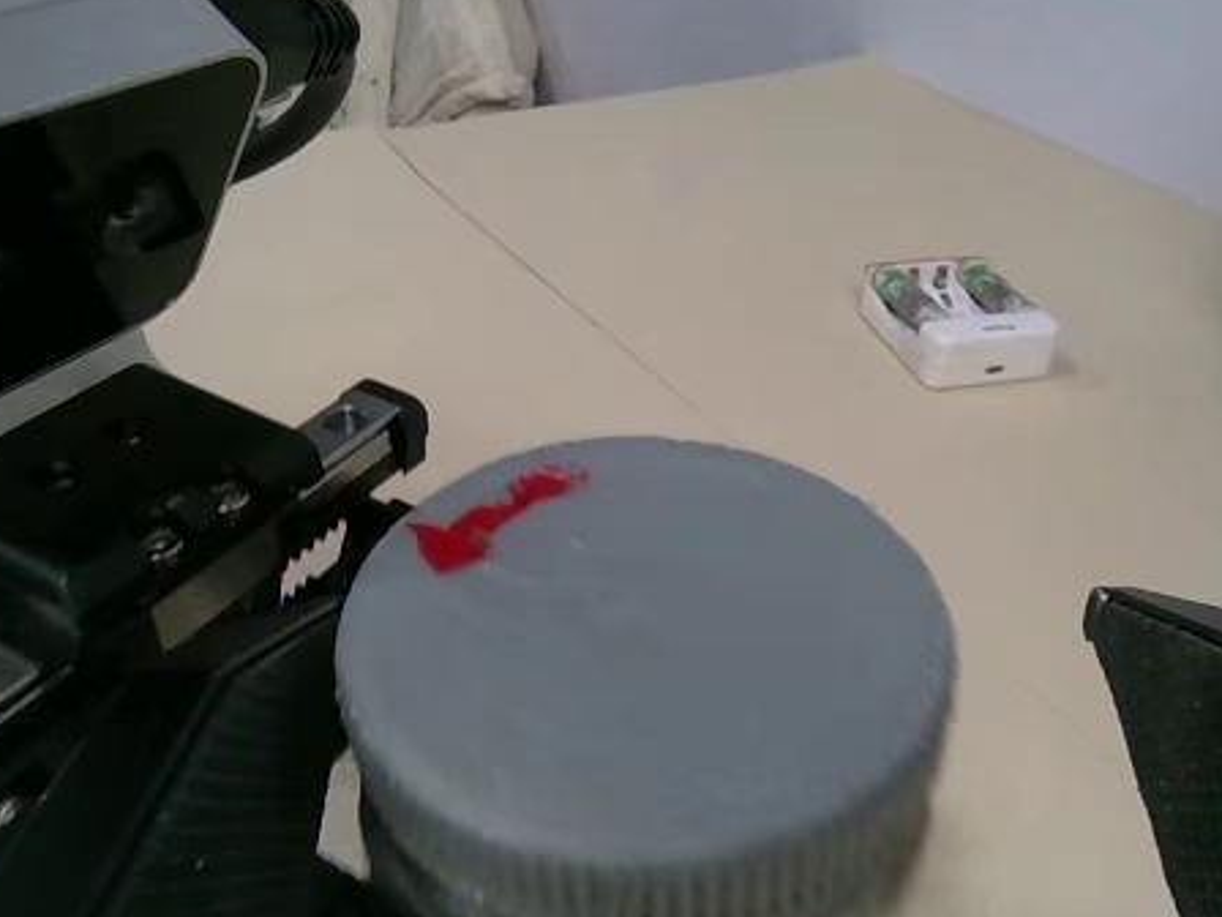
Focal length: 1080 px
width across the battery charger (m) ... 0.076
the battery charger depth (m) ... 0.460
